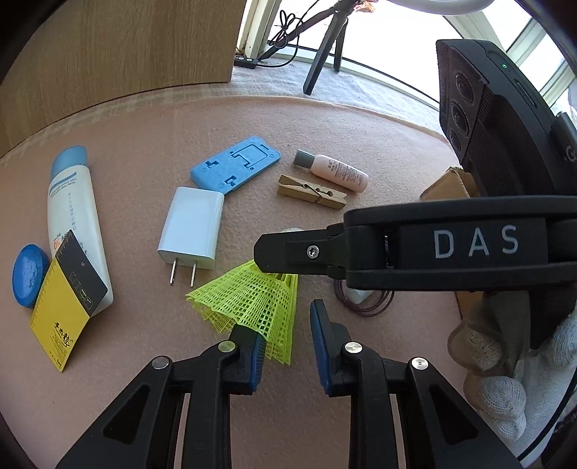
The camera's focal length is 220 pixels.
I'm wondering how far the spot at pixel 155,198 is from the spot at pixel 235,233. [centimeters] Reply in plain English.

In the real scene, the spot at pixel 235,233 and the spot at pixel 155,198 are separated by 7.0 cm, point to point.

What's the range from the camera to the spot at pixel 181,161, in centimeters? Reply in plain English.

The spot at pixel 181,161 sits 16.5 cm from the camera.

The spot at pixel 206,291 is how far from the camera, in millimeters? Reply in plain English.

From the lens, the spot at pixel 206,291 is about 109 mm away.

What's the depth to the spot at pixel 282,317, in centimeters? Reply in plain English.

The spot at pixel 282,317 sits 11.1 cm from the camera.

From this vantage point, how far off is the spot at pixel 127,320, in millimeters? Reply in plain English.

Relative to the camera, the spot at pixel 127,320 sits at a depth of 108 mm.

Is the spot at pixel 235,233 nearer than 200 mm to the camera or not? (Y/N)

Y

